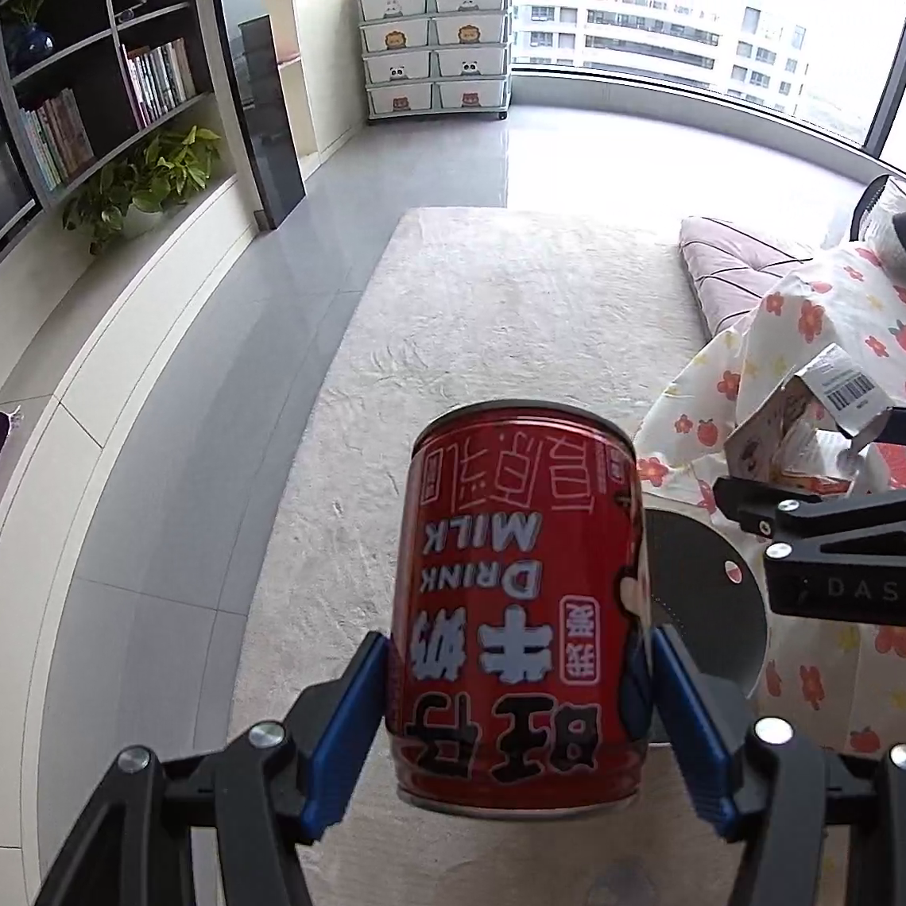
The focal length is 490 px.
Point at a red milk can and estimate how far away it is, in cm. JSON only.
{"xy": [517, 612], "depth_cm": 9.0}
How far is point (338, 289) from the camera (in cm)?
105.2
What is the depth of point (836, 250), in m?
0.536
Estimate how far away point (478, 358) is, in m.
0.925
